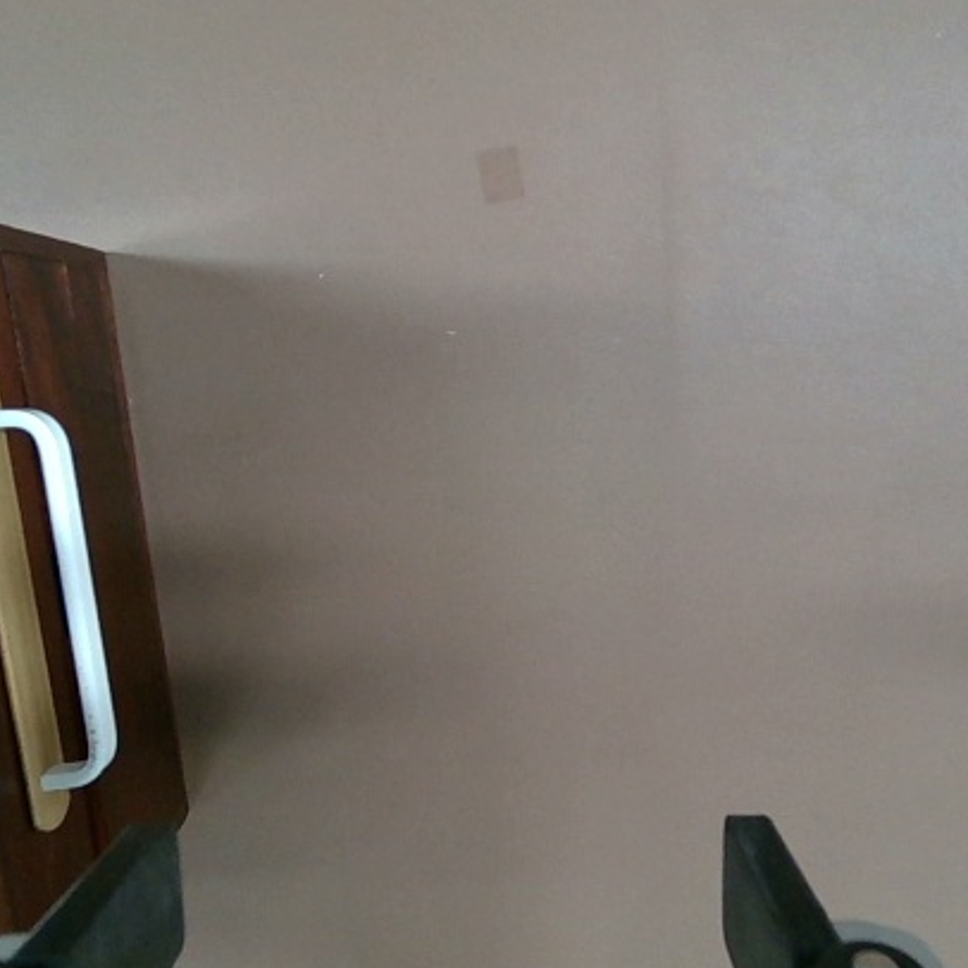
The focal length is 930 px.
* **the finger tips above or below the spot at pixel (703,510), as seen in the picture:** below
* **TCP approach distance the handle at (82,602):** 9 inches
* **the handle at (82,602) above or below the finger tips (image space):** above
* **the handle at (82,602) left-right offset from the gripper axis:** left: 7 inches
